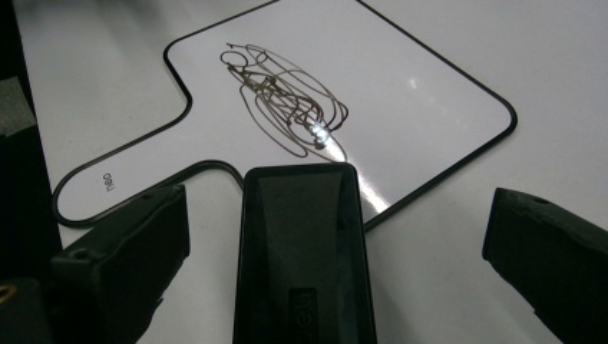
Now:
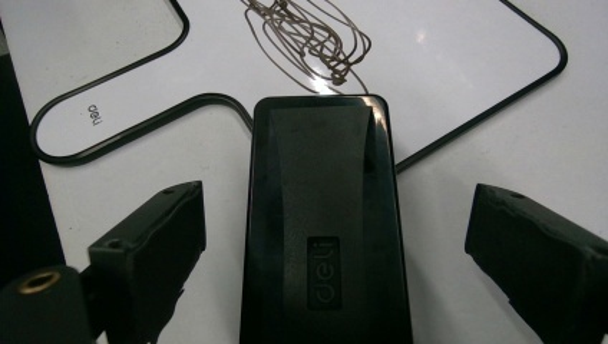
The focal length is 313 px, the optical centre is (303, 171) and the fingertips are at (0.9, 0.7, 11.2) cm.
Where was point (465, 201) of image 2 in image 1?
[435, 248]
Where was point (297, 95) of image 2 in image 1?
[281, 164]
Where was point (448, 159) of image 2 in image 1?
[418, 212]
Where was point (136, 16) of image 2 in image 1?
[148, 94]
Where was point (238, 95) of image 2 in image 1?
[233, 161]
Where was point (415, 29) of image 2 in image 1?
[386, 98]
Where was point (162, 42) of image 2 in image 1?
[169, 116]
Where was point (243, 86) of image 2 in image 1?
[237, 153]
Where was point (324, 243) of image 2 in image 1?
[303, 294]
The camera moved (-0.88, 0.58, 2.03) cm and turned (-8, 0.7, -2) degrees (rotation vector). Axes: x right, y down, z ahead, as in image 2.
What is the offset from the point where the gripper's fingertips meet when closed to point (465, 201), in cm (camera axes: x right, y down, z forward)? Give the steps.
In image 1: (435, 248)
Lens distortion: small
Corrected for the turn = (435, 248) rotated by (8, -0.7, 2) degrees = (425, 207)
Parallax in x = 425 − 465 = -40 px
Pixels from centre = 425 − 303 = 122 px
Depth = (focal length × move right − pixels from centre × move ahead) ÷ parallax = (313 × (-0.88) − 122 × 2.03) ÷ (-40) = (-275.44 − 247.66) ÷ (-40) = -523.1 ÷ (-40) = 13.1 cm
Right of the camera = (x − centre x) × depth ÷ focal length = (465 − 303) × 13.1 ÷ 313 = 6.8 cm
Down from the camera = (y − centre y) × depth ÷ focal length = (201 − 171) × 13.1 ÷ 313 = 1.3 cm
From the fingertips = (right, down, depth) − fingertips = (6.8, 1.3, 13.1) − (0.9, 0.7, 11.2) = (5.9, 0.6, 1.9) cm
Between the fingers? no
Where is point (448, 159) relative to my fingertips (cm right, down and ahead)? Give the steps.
In image 1: (418, 212)
Lens distortion: small
Corrected for the turn = (418, 212) rotated by (8, -0.7, 2) degrees = (412, 172)
Parallax in x = 412 − 448 = -36 px
Pixels from centre = 412 − 303 = 109 px
Depth = (focal length × move right − pixels from centre × move ahead) ÷ parallax = (313 × (-0.88) − 109 × 2.03) ÷ (-36) = (-275.44 − 221.27) ÷ (-36) = -496.71 ÷ (-36) = 13.8 cm
Right of the camera = (x − centre x) × depth ÷ focal length = (448 − 303) × 13.8 ÷ 313 = 6.4 cm
Down from the camera = (y − centre y) × depth ÷ focal length = (159 − 171) × 13.8 ÷ 313 = -0.5 cm
From the fingertips = (right, down, depth) − fingertips = (6.4, -0.5, 13.8) − (0.9, 0.7, 11.2) = (5.5, -1.2, 2.6) cm
Between the fingers? no
